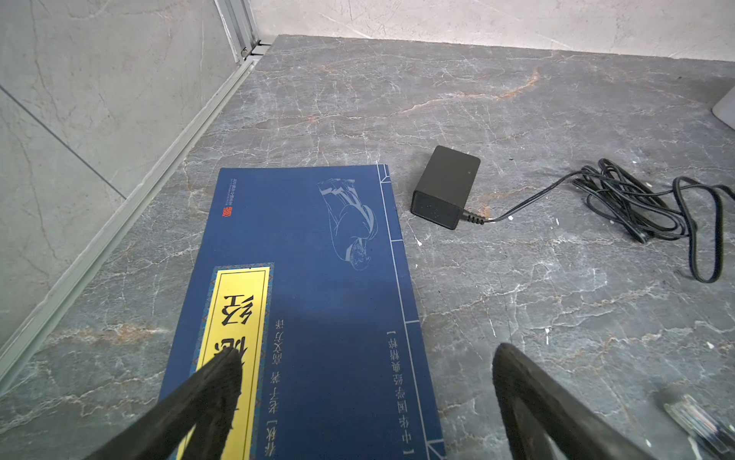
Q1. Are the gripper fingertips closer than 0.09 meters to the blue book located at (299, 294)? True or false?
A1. True

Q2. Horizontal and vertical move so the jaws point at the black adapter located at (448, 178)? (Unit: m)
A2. Right: 0.059 meters, up: 0.031 meters

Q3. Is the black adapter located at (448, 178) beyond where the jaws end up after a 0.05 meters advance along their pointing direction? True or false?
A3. True

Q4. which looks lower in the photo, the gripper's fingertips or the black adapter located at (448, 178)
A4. The gripper's fingertips

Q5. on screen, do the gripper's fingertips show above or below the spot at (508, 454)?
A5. Above

